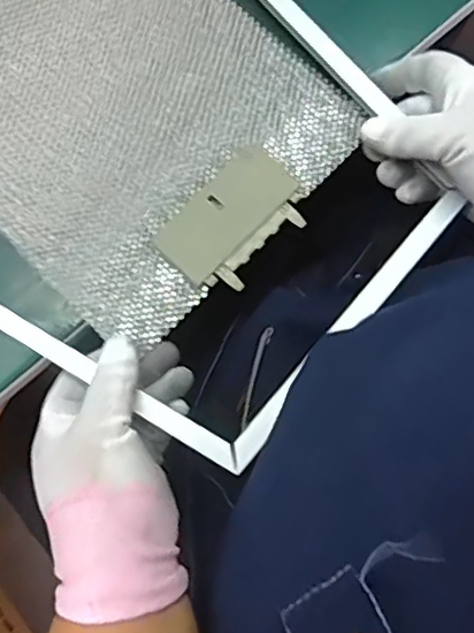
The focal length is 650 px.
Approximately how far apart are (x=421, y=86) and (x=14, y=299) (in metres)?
0.273

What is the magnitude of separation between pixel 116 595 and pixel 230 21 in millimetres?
323

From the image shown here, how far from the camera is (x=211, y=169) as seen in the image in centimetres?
38.3

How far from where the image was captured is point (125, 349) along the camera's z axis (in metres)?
0.351

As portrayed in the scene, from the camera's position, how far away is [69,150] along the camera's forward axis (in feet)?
1.259

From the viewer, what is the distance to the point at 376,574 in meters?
0.201

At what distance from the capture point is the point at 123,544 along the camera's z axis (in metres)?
0.309

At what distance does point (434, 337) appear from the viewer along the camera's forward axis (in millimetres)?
315

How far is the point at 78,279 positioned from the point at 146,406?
0.271 ft

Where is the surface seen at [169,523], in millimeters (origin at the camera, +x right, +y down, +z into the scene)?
(-35, 103, 341)

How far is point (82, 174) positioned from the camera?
1.253 ft

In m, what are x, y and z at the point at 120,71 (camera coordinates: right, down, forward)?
(-0.074, -0.154, 0.393)

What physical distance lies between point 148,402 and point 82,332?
0.057m

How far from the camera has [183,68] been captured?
15.46 inches

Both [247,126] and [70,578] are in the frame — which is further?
[247,126]

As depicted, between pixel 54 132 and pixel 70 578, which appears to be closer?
pixel 70 578

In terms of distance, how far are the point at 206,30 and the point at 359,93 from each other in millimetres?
103

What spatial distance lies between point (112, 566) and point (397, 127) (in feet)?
0.866

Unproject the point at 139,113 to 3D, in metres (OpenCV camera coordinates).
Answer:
(-0.061, -0.126, 0.389)

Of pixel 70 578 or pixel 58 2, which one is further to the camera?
pixel 58 2

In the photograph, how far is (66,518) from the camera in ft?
1.030
